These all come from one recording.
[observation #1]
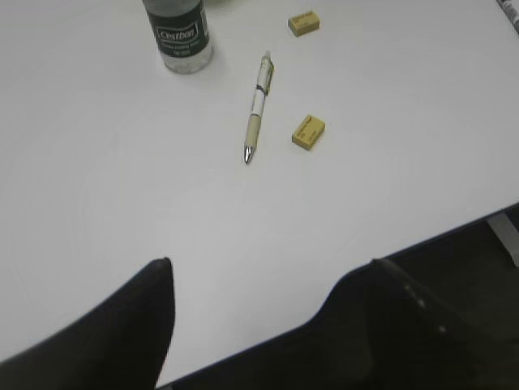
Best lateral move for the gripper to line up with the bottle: left.
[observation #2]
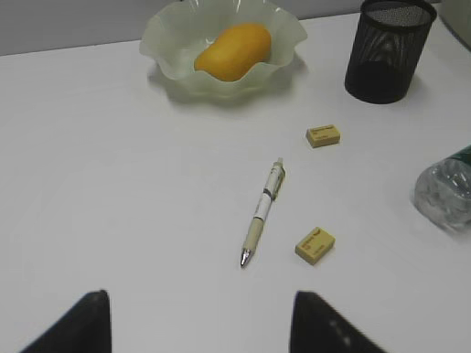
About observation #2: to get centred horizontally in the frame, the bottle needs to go left.
